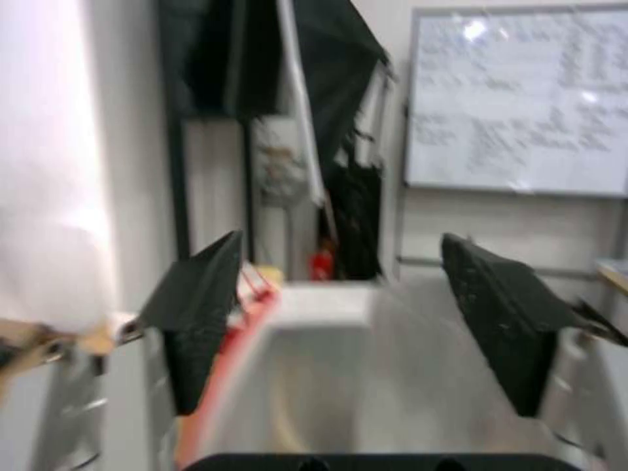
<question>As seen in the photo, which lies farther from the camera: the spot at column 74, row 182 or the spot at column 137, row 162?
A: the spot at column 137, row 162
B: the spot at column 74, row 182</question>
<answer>A: the spot at column 137, row 162</answer>
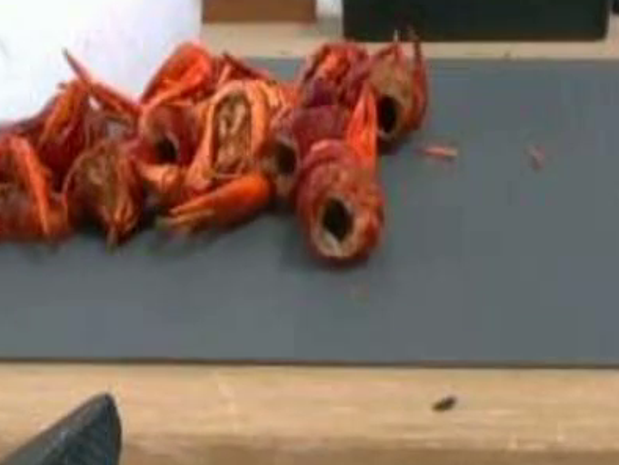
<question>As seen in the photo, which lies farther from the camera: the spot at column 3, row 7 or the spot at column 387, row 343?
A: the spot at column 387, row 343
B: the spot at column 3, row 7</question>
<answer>B: the spot at column 3, row 7</answer>
